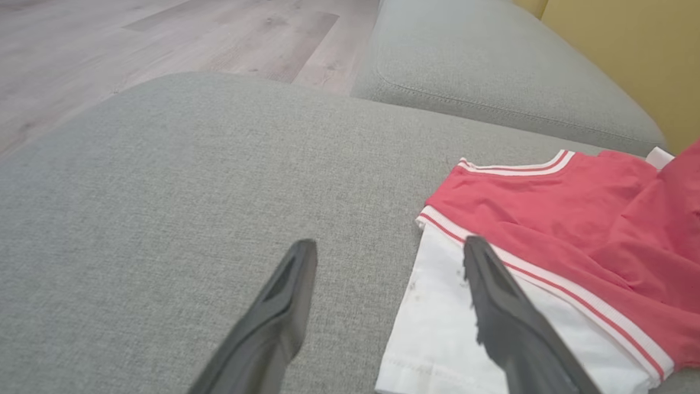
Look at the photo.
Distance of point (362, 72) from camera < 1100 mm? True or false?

True.

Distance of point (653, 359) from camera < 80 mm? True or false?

False.

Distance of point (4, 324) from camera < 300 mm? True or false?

True.

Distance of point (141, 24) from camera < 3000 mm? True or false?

True.

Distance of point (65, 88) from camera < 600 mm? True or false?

False.

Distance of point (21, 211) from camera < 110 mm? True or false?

False.

